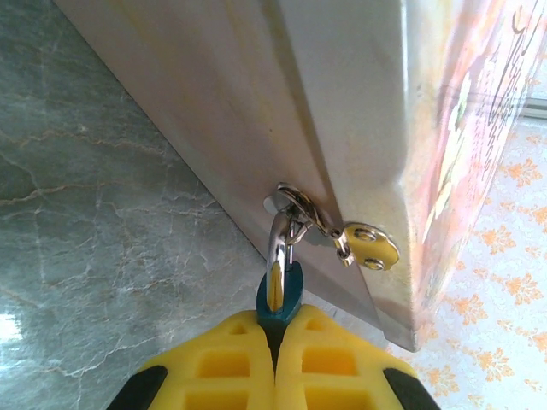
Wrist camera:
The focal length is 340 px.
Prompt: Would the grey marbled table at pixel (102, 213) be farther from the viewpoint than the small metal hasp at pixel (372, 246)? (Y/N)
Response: Y.

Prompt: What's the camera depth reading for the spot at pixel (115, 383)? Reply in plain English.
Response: The spot at pixel (115, 383) sits 0.13 m from the camera.

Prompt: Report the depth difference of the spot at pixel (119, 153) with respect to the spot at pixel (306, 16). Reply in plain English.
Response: The spot at pixel (119, 153) is more remote from the camera than the spot at pixel (306, 16) by 0.06 m.

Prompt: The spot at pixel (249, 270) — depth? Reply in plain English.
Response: The estimated depth of the spot at pixel (249, 270) from the camera is 0.18 m.

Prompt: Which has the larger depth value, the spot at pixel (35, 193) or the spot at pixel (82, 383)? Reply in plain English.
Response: When the spot at pixel (35, 193) and the spot at pixel (82, 383) are compared by camera distance, the farther is the spot at pixel (82, 383).

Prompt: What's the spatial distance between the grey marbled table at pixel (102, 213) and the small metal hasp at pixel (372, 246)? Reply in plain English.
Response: In the real scene, the grey marbled table at pixel (102, 213) and the small metal hasp at pixel (372, 246) are separated by 0.08 m, point to point.

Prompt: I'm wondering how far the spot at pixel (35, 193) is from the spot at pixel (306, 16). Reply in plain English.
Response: Straight-line distance, the spot at pixel (306, 16) to the spot at pixel (35, 193): 0.09 m.

